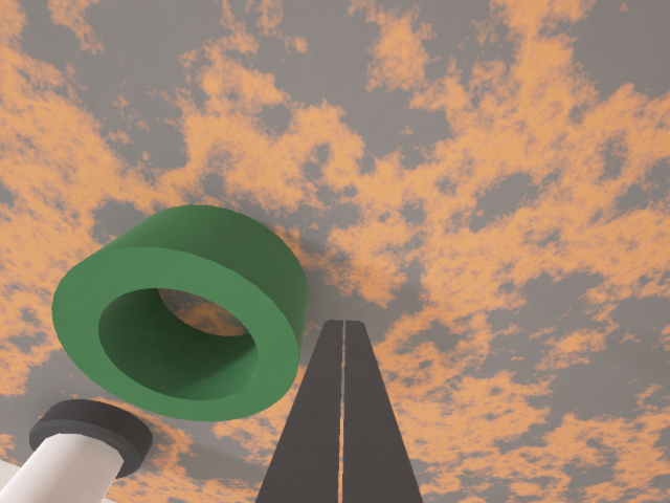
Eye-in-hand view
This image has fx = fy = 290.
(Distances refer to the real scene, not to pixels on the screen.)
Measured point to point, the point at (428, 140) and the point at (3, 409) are 15.5 in apart.
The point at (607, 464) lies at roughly 10.7 in from the camera.
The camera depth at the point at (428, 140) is 5.4 in.
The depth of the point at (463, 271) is 6.8 in.
